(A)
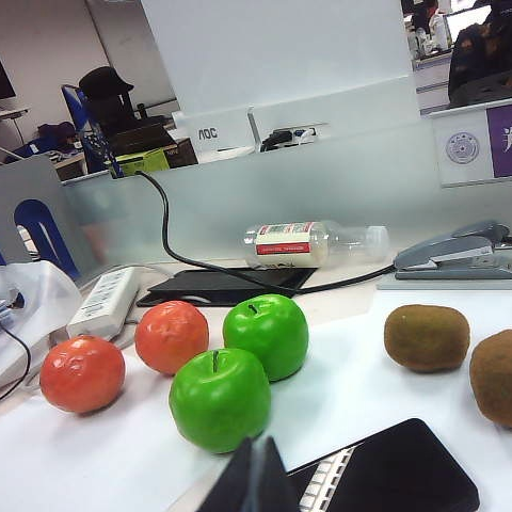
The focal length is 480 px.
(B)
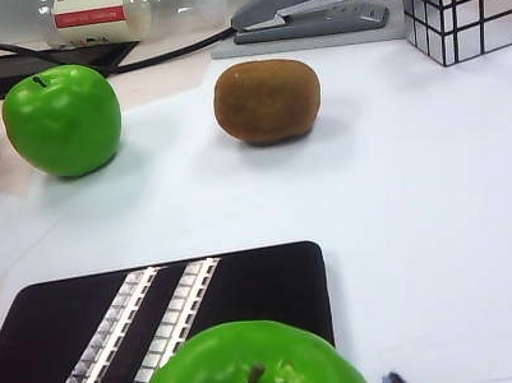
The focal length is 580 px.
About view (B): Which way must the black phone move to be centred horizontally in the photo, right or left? right
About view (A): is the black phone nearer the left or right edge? right
